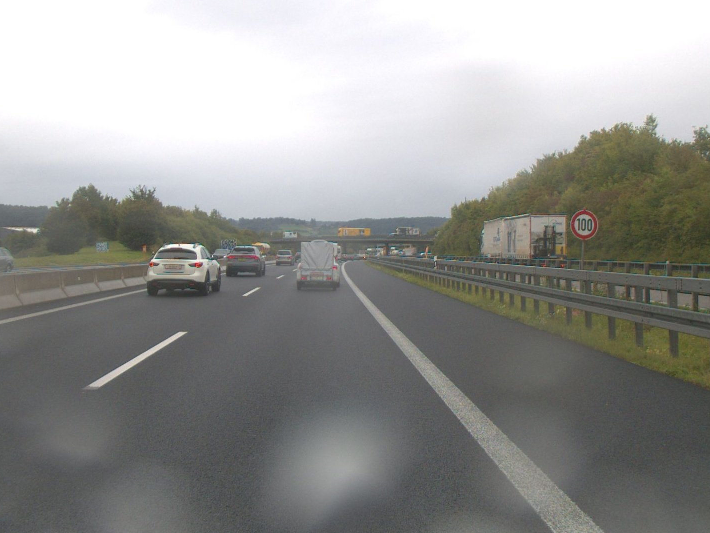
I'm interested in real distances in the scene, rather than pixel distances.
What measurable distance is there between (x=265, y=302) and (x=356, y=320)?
6115 millimetres

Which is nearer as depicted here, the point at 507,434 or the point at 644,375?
the point at 507,434

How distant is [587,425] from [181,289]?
65.1 ft

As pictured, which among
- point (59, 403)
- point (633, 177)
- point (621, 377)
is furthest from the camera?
point (633, 177)

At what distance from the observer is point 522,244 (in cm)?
5793

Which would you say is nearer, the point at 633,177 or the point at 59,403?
the point at 59,403

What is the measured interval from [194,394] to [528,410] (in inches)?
138

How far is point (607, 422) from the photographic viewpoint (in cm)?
746

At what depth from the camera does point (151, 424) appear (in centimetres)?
710

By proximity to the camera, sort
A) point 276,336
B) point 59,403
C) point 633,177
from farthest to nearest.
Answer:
point 633,177 → point 276,336 → point 59,403

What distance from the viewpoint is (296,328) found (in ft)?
52.3

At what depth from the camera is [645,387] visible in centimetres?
945

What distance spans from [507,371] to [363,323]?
707 centimetres

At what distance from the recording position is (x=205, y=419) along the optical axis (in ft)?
24.2

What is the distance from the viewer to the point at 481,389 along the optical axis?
30.1 feet

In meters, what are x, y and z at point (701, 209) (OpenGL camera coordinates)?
(20.14, 3.17, -47.55)

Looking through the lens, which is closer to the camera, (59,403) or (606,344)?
(59,403)

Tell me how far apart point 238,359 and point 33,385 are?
3.18m

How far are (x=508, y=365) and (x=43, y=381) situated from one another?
6022 millimetres

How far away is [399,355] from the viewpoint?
11.9 meters

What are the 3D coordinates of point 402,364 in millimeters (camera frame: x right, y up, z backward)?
(647, -1253, -10938)

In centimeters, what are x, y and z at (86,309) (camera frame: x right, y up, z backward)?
(-668, -102, -1987)

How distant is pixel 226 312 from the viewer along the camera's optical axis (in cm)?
1942
